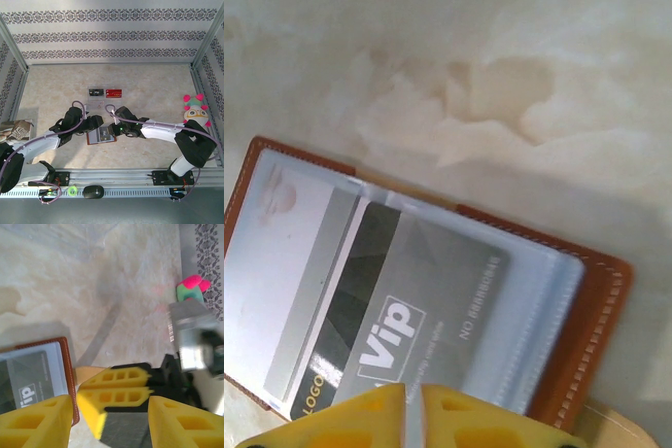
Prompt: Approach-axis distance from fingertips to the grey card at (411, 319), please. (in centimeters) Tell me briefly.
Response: 4.1 centimetres.

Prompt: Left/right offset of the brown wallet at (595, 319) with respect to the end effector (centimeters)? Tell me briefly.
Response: From here, 5.2 centimetres right.

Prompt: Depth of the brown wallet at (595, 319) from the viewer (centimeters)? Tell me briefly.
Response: 11.5 centimetres.

